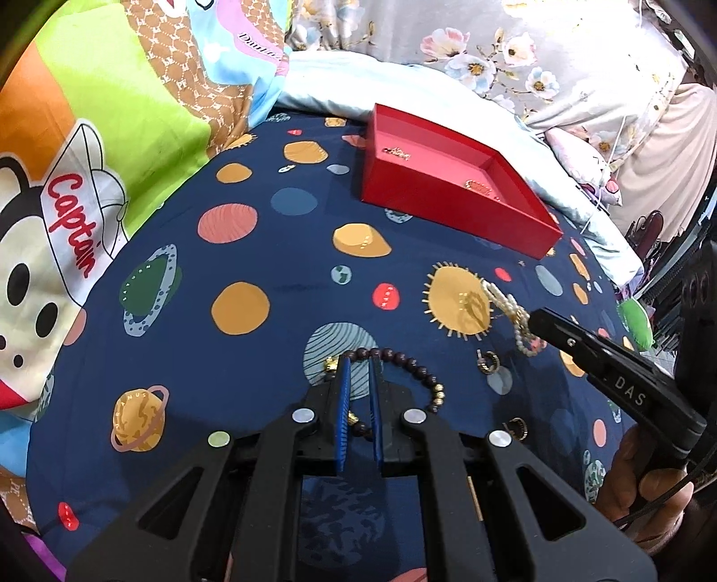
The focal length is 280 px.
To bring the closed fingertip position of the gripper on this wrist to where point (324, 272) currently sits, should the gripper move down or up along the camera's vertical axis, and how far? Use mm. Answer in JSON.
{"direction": "up", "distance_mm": 48}

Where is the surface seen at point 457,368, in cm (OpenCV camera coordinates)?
(6.7, 5.2, 17.3)

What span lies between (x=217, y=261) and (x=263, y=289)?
4.1 centimetres

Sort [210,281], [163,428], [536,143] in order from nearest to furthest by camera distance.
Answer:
[163,428], [210,281], [536,143]

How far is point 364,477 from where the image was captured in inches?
4.61

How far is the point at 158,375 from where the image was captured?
0.12 meters

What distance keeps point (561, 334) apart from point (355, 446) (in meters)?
0.14

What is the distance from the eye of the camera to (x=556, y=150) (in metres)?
0.88

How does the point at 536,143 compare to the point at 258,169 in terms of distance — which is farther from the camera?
the point at 536,143

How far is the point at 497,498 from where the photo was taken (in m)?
0.04

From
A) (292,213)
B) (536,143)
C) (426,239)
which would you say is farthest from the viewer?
(536,143)

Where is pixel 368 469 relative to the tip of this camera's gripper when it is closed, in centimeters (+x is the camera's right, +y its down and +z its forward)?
(0.5, 5.7, -1.0)

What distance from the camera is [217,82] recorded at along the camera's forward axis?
27.7 cm

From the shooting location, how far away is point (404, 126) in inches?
15.44

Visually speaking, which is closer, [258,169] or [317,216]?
[317,216]

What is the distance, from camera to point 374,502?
0.358ft

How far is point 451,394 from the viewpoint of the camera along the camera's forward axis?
160 millimetres

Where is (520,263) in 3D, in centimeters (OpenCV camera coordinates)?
(18.3, -3.2, 27.4)

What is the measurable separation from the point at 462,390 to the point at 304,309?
115 millimetres

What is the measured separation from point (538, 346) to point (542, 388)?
39 mm

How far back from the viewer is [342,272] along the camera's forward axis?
0.639 ft

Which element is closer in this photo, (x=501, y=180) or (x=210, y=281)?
(x=210, y=281)

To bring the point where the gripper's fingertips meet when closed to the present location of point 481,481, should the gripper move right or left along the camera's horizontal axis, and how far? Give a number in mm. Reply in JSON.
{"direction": "right", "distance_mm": 32}

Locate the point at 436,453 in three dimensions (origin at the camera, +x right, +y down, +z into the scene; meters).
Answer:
(0.019, 0.039, 0.057)

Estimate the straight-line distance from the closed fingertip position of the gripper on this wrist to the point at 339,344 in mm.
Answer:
31

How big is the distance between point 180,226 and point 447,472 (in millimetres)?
225

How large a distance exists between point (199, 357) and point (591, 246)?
81.0cm
